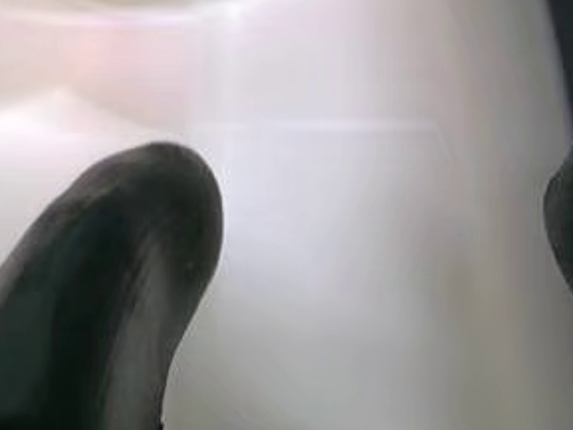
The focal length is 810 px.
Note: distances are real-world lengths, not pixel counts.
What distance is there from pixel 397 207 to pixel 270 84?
33 mm

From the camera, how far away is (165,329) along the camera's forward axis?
0.082m

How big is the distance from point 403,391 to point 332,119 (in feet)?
0.162

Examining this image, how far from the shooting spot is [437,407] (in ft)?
0.386

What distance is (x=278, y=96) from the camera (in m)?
0.145

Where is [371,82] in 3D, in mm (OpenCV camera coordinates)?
(16, -24, 146)

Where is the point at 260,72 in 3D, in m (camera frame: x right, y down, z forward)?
(-0.005, -0.026, 0.147)

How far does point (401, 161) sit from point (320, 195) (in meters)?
0.016

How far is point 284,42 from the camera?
15.0 centimetres

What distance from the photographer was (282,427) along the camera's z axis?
116 millimetres

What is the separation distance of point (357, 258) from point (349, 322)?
0.011m

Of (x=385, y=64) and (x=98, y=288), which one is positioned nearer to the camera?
(x=98, y=288)

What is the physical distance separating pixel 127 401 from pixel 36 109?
8.2 cm

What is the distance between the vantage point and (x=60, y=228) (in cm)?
7.8

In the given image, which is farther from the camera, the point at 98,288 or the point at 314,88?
the point at 314,88

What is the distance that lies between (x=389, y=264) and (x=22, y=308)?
72 millimetres

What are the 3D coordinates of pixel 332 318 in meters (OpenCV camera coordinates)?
(0.007, 0.015, 0.125)

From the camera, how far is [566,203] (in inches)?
3.70

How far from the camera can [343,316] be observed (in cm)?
12.5

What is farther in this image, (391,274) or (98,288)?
(391,274)

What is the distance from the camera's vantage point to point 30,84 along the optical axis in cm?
14.1
